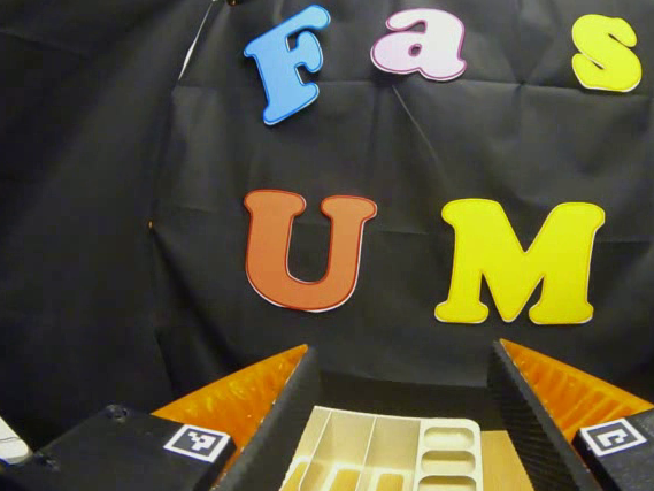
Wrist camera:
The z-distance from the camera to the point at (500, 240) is 604mm.
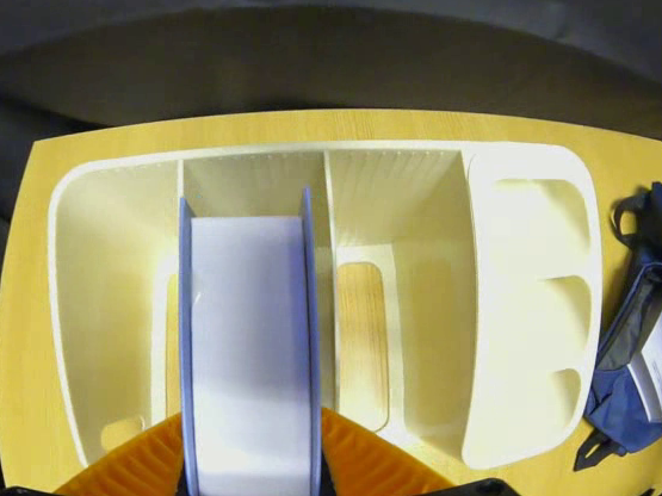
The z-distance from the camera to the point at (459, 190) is 224mm.
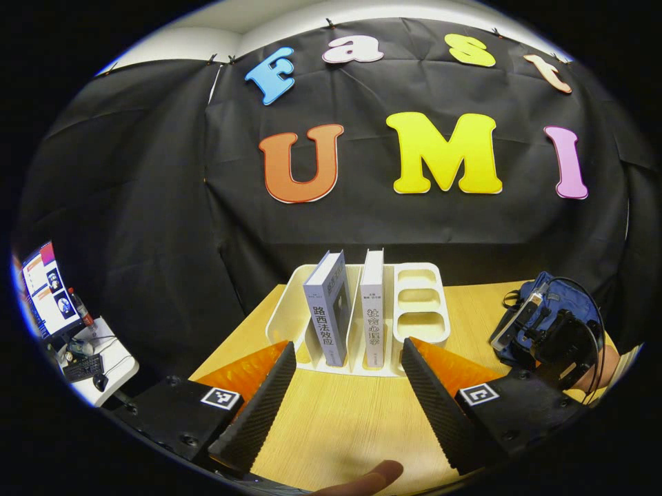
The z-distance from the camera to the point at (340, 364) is 395mm.
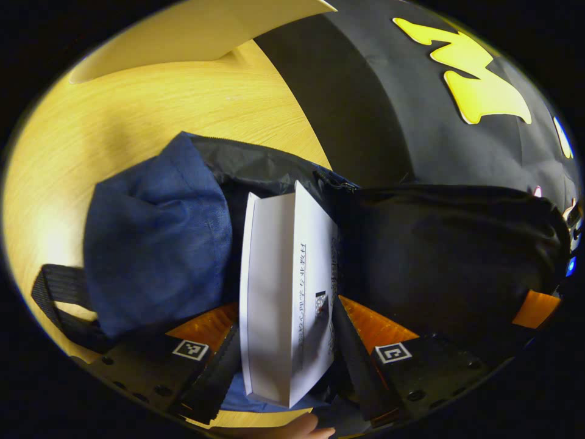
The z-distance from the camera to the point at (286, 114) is 307mm.
